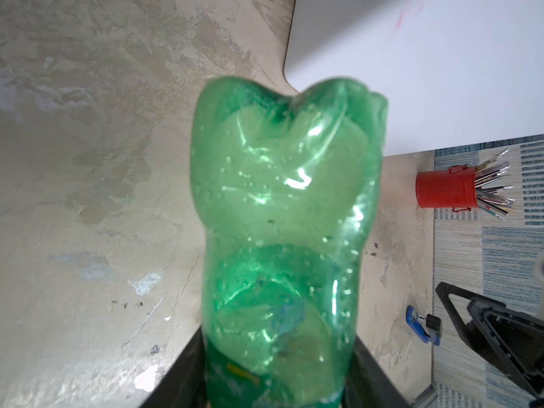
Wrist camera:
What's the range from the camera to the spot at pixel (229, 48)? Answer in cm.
23.9 cm
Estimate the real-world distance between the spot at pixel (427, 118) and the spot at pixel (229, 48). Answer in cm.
26.0 cm
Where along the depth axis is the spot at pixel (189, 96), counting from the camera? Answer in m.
0.209 m
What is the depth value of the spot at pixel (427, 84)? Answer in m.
0.239 m
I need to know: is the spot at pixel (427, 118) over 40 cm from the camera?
No
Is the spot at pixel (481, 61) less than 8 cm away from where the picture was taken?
No
